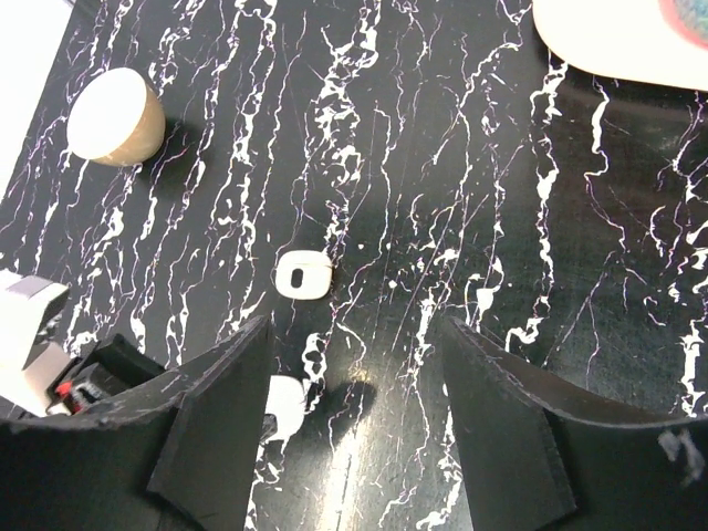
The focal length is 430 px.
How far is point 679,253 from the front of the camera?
0.32 metres

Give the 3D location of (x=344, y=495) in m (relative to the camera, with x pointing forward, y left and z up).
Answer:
(0.356, 0.011, -0.186)

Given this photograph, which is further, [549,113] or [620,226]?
[549,113]

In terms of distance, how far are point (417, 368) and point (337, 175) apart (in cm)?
20.5

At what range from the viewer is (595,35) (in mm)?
350

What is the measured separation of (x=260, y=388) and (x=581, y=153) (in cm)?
34.2

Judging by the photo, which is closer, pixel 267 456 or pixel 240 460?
pixel 240 460

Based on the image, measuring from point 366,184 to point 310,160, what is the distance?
0.236 ft

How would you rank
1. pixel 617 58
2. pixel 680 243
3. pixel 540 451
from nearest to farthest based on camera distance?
pixel 540 451, pixel 680 243, pixel 617 58

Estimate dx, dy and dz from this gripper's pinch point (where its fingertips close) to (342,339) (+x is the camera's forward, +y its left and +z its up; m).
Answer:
(0.241, 0.013, -0.043)

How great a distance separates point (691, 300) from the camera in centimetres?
30.8

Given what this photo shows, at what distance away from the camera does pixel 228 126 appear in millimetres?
503

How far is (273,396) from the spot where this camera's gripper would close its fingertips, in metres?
0.17

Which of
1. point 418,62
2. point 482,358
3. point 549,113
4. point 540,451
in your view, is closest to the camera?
point 540,451

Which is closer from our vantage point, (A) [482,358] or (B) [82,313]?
(A) [482,358]

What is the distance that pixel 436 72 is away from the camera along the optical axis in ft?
1.40

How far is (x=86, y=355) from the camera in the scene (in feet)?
0.91

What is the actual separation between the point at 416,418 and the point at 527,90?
1.004 ft

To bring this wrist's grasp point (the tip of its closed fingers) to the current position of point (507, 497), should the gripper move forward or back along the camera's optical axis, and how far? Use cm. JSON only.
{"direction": "back", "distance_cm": 6.8}

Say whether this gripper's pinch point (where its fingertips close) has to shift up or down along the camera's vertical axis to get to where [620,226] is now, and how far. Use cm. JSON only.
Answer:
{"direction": "up", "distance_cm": 5.4}

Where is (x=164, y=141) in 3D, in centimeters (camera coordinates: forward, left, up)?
(53.3, 24.0, 16.0)

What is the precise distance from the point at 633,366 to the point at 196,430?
32.6 centimetres

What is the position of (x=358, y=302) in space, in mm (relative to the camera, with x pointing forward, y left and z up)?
(394, -1, -29)

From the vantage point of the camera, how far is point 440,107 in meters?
0.42

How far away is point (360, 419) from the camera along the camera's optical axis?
0.37 meters

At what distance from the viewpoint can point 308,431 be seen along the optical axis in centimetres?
38.0

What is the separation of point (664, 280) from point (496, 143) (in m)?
0.17
